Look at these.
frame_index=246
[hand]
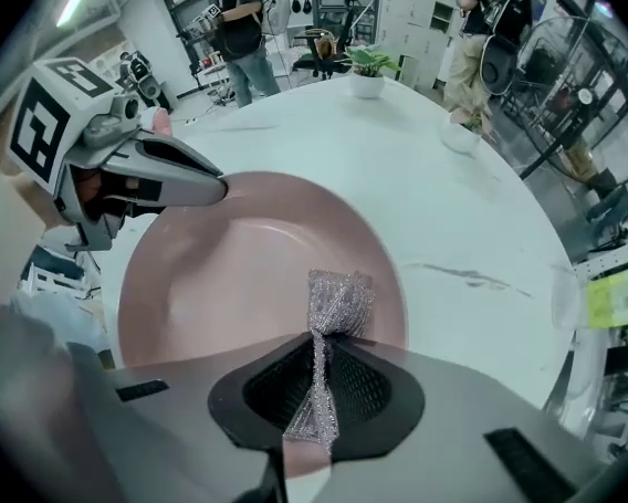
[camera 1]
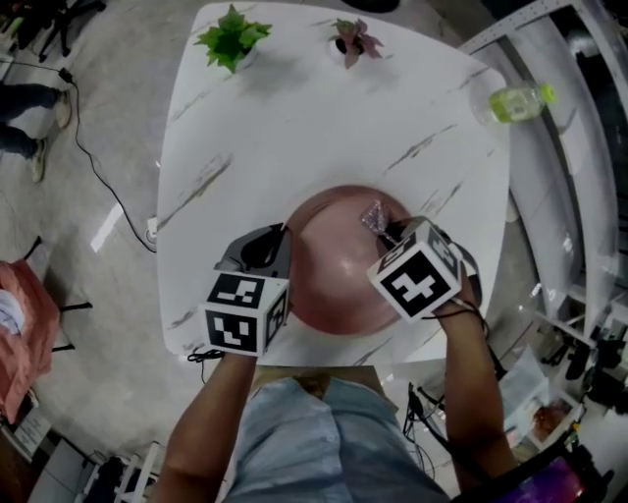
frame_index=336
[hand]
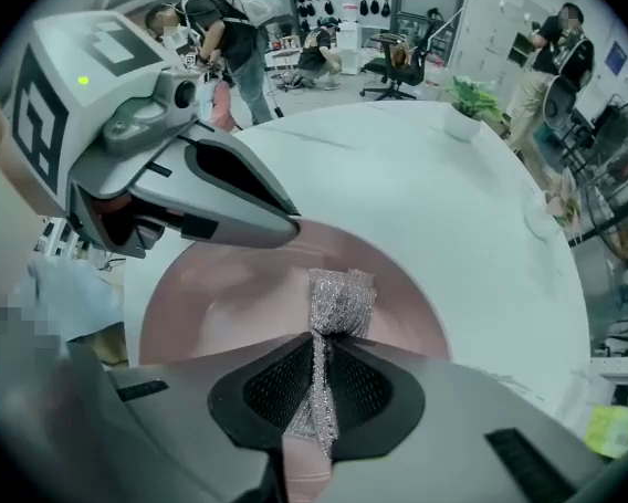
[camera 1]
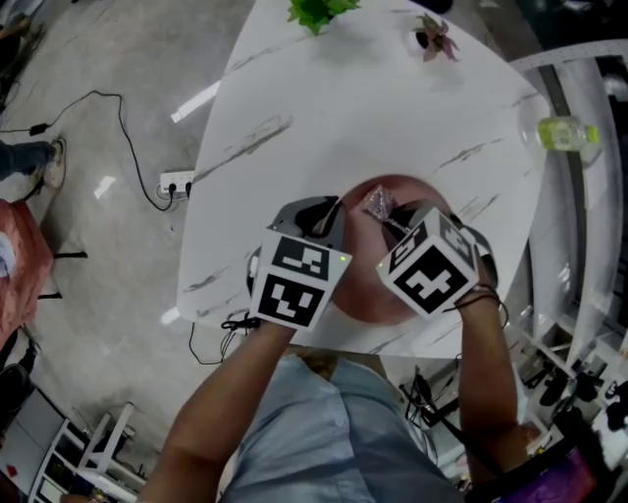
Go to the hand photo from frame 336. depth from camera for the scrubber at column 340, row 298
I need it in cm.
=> 10.8 centimeters or so.
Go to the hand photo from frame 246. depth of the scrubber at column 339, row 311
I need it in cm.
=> I'd estimate 10.9 centimeters.
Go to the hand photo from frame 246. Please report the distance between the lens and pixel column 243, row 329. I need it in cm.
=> Pixel column 243, row 329 sits about 12.8 centimeters away.
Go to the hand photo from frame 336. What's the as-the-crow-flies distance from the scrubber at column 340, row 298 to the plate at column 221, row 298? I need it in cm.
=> ~10.7 centimeters
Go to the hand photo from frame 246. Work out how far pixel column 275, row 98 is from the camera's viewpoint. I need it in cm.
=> 24.9 centimeters, roughly.
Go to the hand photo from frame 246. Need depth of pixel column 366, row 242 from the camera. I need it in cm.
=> It's roughly 11.8 centimeters from the lens.
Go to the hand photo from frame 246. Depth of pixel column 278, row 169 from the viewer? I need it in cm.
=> Estimated at 18.2 centimeters.
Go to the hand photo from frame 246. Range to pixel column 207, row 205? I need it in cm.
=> It's about 14.8 centimeters away.
